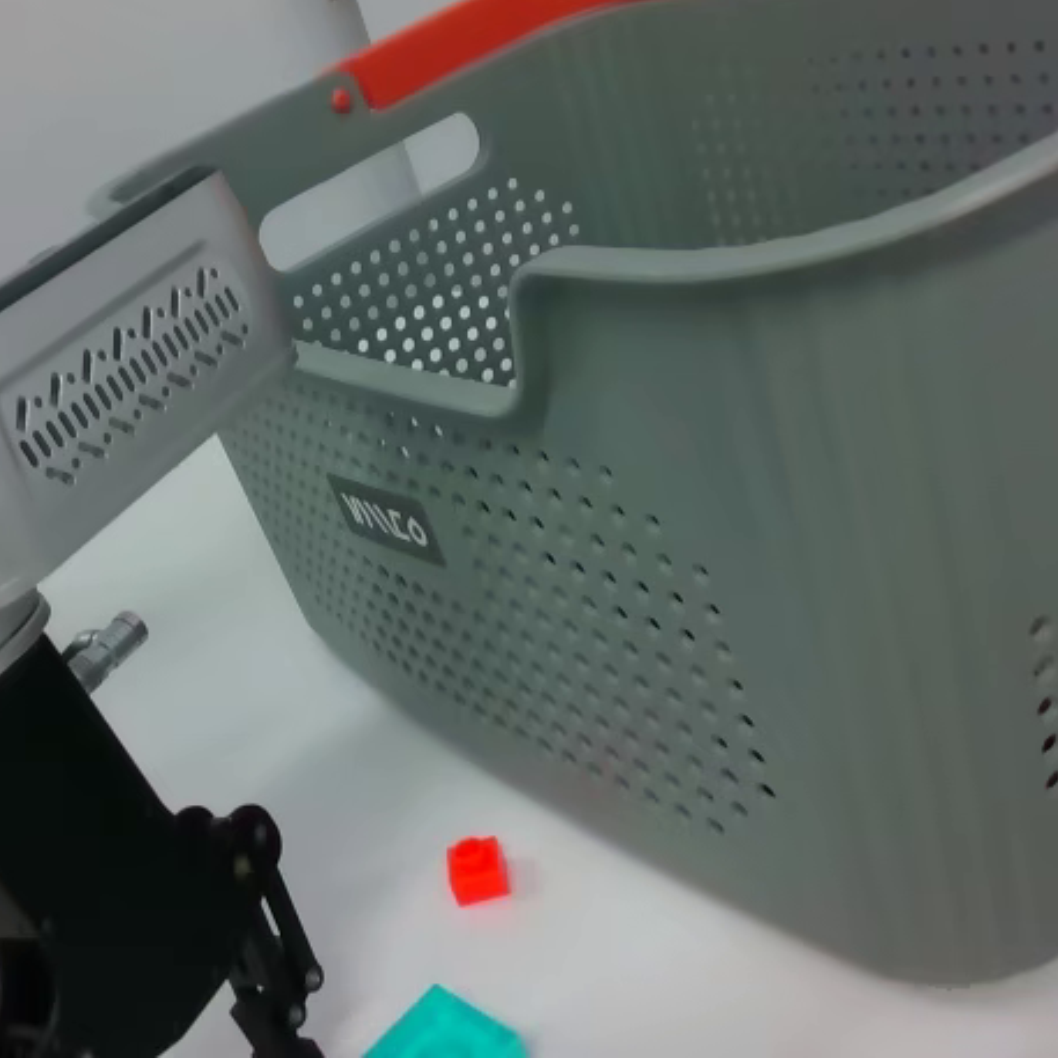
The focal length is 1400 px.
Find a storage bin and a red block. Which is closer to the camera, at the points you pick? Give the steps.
Storage bin: at (693, 526), depth ≈ 28.4 cm
Red block: at (478, 869), depth ≈ 40.6 cm
Comparison: 28.4 < 40.6
Closer to the camera: storage bin
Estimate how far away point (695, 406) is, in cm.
26.2
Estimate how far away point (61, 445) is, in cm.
28.0
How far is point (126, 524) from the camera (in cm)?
72.8
